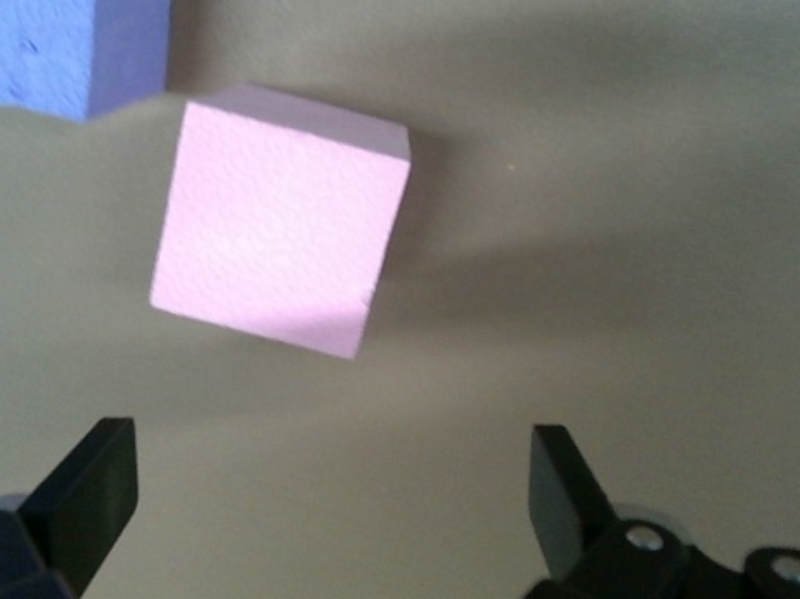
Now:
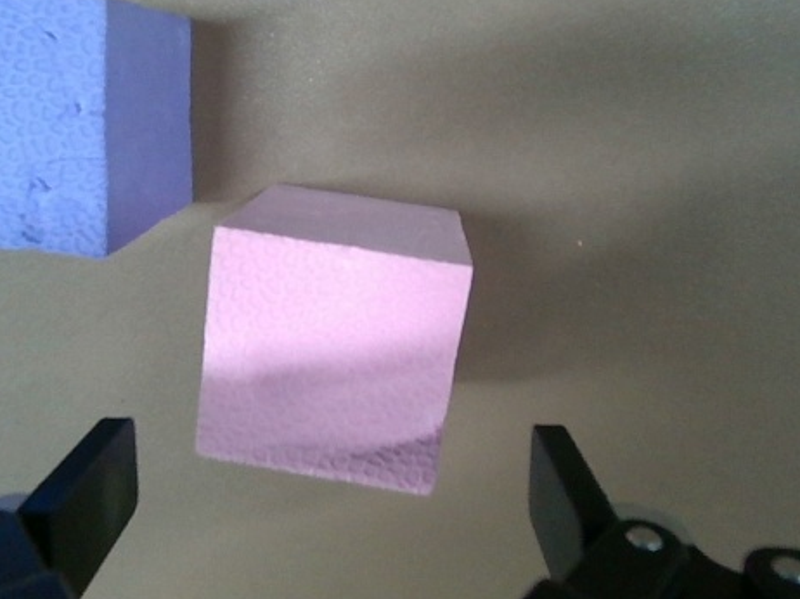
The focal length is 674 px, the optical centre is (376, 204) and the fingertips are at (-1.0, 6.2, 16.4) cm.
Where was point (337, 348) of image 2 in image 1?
[284, 222]
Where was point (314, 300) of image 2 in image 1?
[269, 177]
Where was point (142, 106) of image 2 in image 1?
out of view
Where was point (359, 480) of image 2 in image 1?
[293, 341]
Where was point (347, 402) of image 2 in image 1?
[287, 270]
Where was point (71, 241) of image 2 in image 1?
[55, 102]
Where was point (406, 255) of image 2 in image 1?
[353, 146]
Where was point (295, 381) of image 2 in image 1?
[243, 247]
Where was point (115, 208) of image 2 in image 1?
[97, 78]
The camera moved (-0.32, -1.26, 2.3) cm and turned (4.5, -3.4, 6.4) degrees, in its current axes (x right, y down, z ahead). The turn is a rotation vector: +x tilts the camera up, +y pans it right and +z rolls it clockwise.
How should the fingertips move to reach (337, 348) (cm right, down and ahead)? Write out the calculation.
Match in image 1: (284, 222)
Lens distortion: small
Without the rotation = (284, 222) rotated by (-4.5, 3.4, -6.4) degrees = (330, 283)
Parallax in y = 283 − 348 = -65 px
Pixels from centre = 283 − 204 = 79 px
Depth = (focal length × move down − pixels from centre × move ahead) ÷ parallax = (674 × (-1.26) − 79 × 2.3) ÷ (-65) = (-849.24 − 181.7) ÷ (-65) = -1030.94 ÷ (-65) = 15.9 cm
Right of the camera = (x − centre x) × depth ÷ focal length = (337 − 376) × 15.9 ÷ 674 = -0.9 cm
Down from the camera = (y − centre y) × depth ÷ focal length = (348 − 204) × 15.9 ÷ 674 = 3.4 cm
From the fingertips = (right, down, depth) − fingertips = (-0.9, 3.4, 15.9) − (-1.0, 6.2, 16.4) = (0.1, -2.8, -0.5) cm
Between the fingers? no
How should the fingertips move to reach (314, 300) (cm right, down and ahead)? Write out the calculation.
Match in image 1: (269, 177)
Lens distortion: small
Without the rotation = (269, 177) rotated by (-4.5, 3.4, -6.4) degrees = (310, 240)
Parallax in y = 240 − 300 = -60 px
Pixels from centre = 240 − 204 = 36 px
Depth = (focal length × move down − pixels from centre × move ahead) ÷ parallax = (674 × (-1.26) − 36 × 2.3) ÷ (-60) = (-849.24 − 82.8) ÷ (-60) = -932.04 ÷ (-60) = 15.5 cm
Right of the camera = (x − centre x) × depth ÷ focal length = (314 − 376) × 15.5 ÷ 674 = -1.4 cm
Down from the camera = (y − centre y) × depth ÷ focal length = (300 − 204) × 15.5 ÷ 674 = 2.2 cm
From the fingertips = (right, down, depth) − fingertips = (-1.4, 2.2, 15.5) − (-1.0, 6.2, 16.4) = (-0.4, -4.0, -0.9) cm
Between the fingers? no
